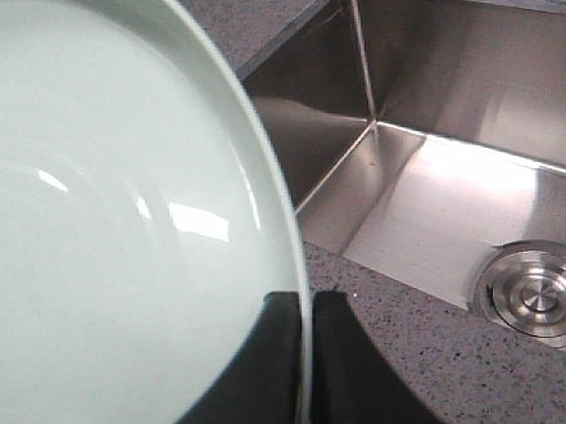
1. Checking: how far is pixel (333, 184) from my camera right now? Give it in centimetres. Answer in JSON.
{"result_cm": 77.0}
2. Which one is less deep in the scene, pixel (358, 13) or pixel (152, 94)? Answer in JSON.
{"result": "pixel (152, 94)"}
3. Is pixel (377, 380) more in the foreground than pixel (62, 388)? Answer in JSON.
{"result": true}
4. Any idea how far pixel (36, 16) is from pixel (333, 184)? Give it in centimetres. Answer in JSON.
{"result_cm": 62.5}
5. Find the real distance, not the image one, between pixel (152, 94) and pixel (377, 380). Give it in centimetres. Answer in JSON.
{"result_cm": 9.4}
6. Pixel (36, 16) and pixel (515, 111): which of them is farther from the lens? Answer in JSON.
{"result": "pixel (515, 111)"}
7. Measure the straight-line distance from pixel (515, 111) to pixel (358, 13). Give it in centimetres. Answer in JSON.
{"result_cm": 20.8}
